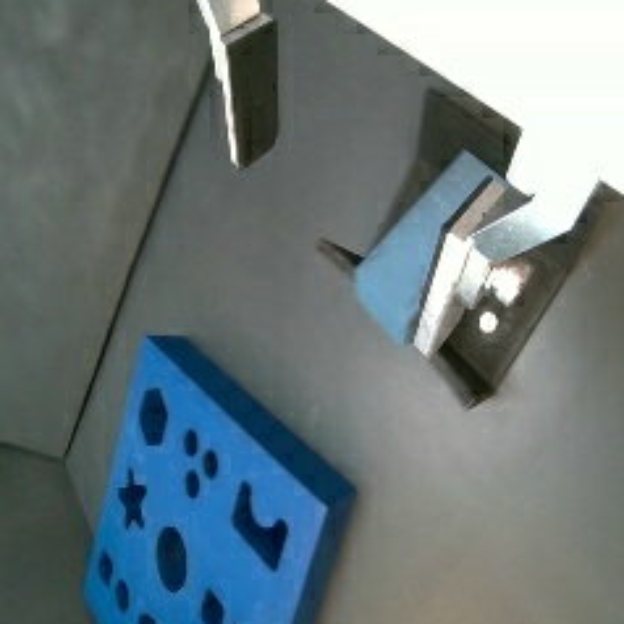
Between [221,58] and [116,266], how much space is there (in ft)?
1.306

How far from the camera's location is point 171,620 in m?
0.362

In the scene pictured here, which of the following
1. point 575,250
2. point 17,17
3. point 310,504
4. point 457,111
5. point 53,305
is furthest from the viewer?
point 53,305

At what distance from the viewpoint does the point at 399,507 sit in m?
0.310

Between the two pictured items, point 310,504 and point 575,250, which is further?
point 310,504

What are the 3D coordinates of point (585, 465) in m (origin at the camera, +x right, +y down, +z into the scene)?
(0.167, 0.070, 0.250)

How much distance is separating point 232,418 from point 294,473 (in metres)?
0.065

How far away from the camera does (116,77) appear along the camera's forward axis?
423mm

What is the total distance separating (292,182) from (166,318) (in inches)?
7.61

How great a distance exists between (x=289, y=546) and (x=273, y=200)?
0.743 feet

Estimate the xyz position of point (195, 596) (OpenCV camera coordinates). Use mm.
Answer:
(-100, 182, 348)

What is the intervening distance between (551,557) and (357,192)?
236 millimetres

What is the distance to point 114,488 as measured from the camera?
0.416 m

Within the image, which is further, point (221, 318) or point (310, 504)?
point (221, 318)

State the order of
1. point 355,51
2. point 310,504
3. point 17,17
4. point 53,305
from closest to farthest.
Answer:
point 310,504 → point 355,51 → point 17,17 → point 53,305

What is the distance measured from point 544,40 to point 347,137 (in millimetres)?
299

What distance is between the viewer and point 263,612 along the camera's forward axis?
31.0cm

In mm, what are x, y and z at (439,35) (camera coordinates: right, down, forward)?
(23, -38, 74)

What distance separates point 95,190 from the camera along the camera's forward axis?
0.454 meters

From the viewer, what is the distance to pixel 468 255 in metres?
0.108

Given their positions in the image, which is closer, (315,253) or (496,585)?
(496,585)

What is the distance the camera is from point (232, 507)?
33.1 cm

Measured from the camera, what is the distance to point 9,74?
0.406 metres
